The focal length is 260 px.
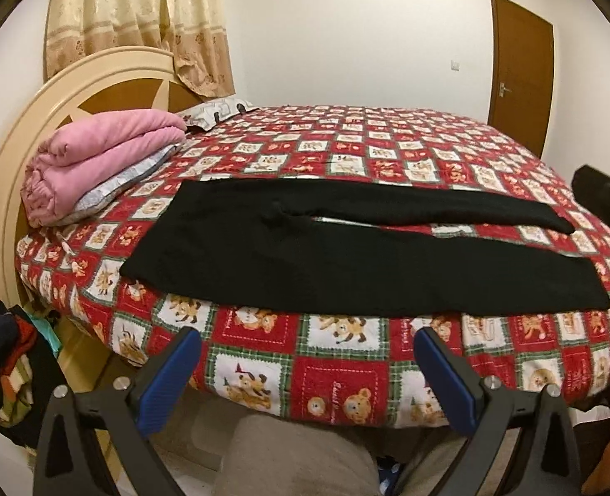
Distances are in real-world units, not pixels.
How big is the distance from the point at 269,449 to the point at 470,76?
292.3 cm

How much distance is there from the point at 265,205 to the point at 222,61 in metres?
1.780

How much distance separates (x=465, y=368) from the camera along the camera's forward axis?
0.072 m

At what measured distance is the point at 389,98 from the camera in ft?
6.550

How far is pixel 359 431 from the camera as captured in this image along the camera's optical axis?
235 millimetres

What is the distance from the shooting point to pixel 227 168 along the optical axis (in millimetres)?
575

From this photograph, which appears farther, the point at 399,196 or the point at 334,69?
the point at 334,69

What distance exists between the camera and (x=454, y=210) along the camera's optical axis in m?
0.373

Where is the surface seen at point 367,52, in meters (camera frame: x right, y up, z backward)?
(0.555, 1.772, -1.755)

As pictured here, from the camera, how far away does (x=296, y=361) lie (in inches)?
9.45

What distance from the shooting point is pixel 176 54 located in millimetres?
1040

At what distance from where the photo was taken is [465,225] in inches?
14.53

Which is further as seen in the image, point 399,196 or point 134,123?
point 134,123

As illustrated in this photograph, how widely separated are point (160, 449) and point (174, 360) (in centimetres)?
107.8

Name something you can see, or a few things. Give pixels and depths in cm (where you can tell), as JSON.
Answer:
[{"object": "folded pink blanket", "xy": [101, 154], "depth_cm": 47.9}, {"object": "red teddy-bear patchwork cover", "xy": [397, 138], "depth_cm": 78.3}, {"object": "cream headboard", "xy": [84, 83]}]

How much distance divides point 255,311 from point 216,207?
0.221m

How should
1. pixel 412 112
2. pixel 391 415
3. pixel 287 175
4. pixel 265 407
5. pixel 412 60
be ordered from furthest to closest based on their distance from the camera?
pixel 412 60, pixel 412 112, pixel 287 175, pixel 265 407, pixel 391 415

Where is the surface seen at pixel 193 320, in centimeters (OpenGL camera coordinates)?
(-13.4, -8.6, -27.9)
